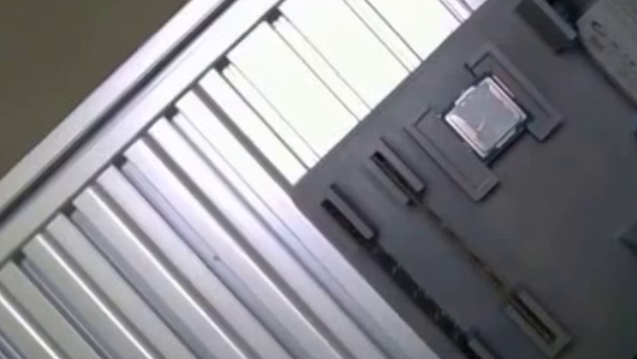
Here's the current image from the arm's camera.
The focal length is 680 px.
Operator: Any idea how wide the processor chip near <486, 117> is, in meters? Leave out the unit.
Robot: 0.036
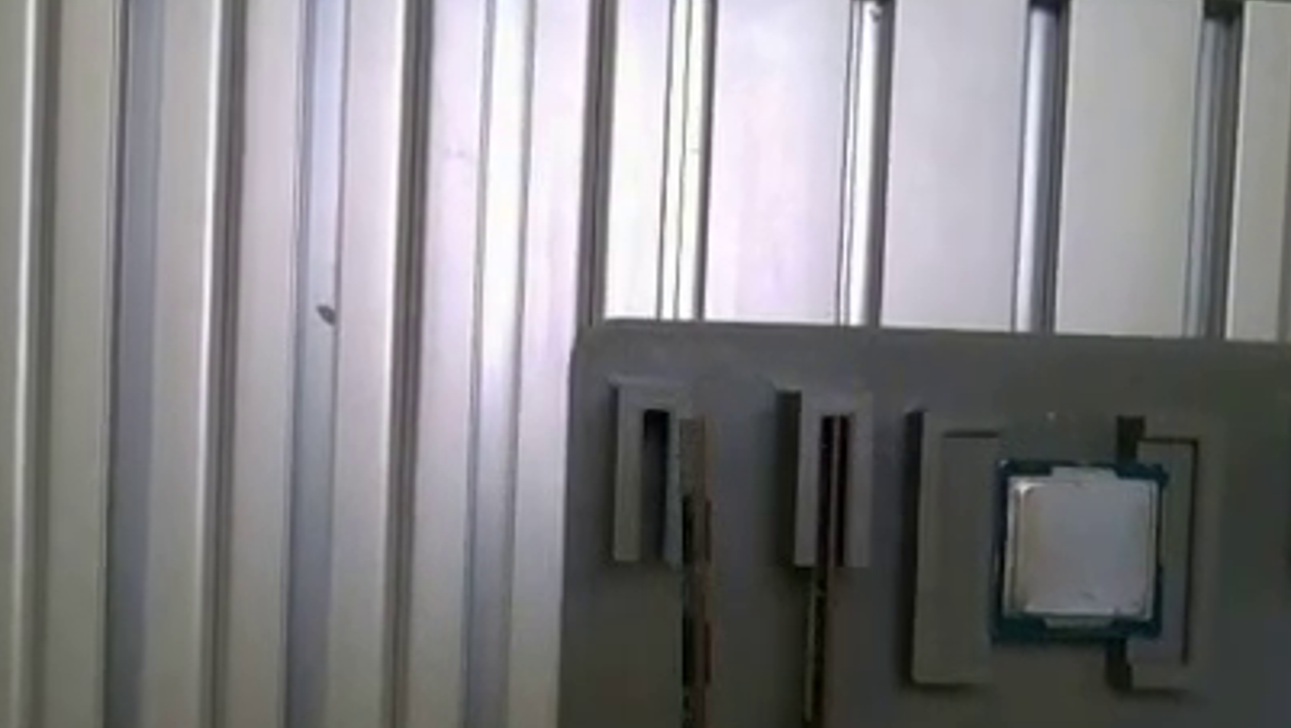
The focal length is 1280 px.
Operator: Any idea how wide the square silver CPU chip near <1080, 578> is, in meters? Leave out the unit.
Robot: 0.033
